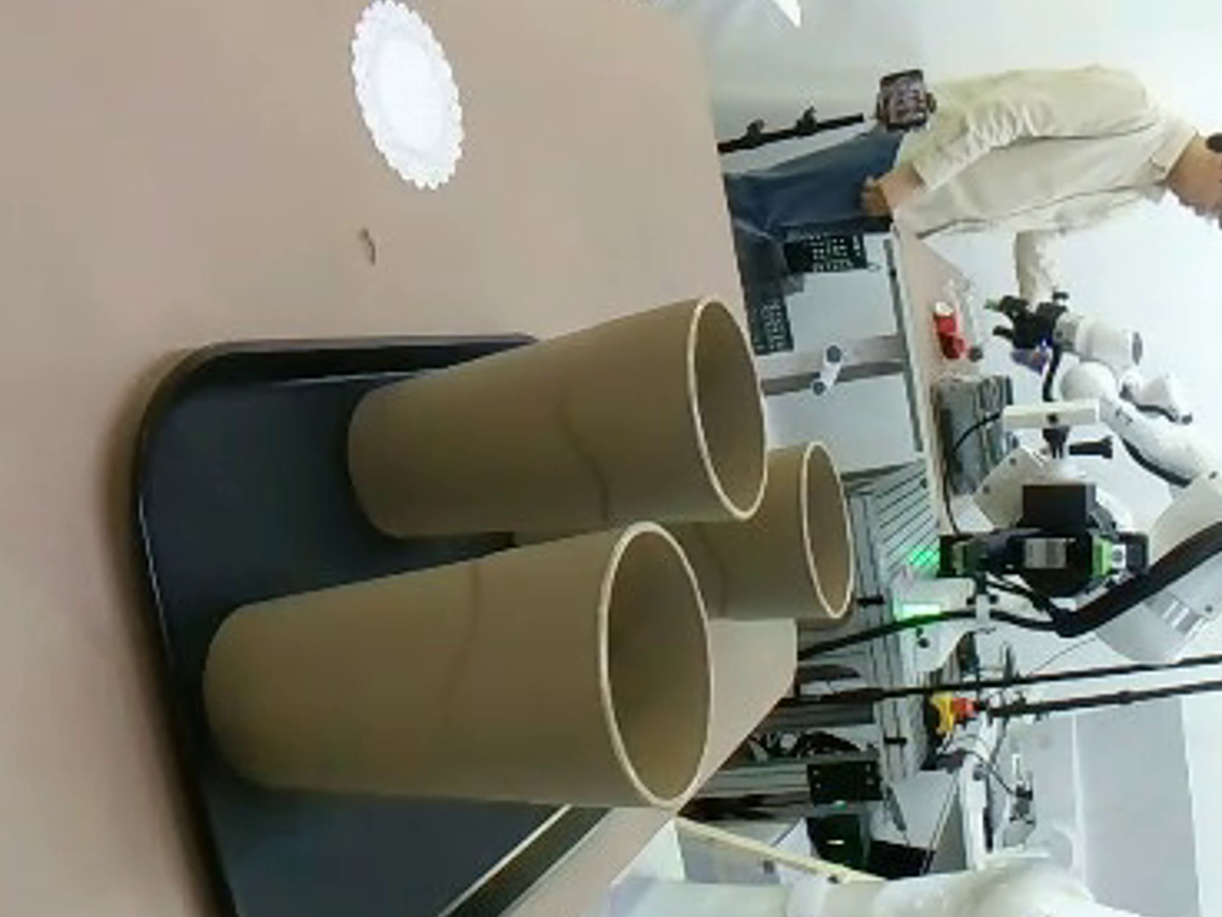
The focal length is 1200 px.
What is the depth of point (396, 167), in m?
0.531
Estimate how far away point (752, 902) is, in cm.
90.4
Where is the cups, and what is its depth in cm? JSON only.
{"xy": [479, 679], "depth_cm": 33.4}
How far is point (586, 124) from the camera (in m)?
0.767
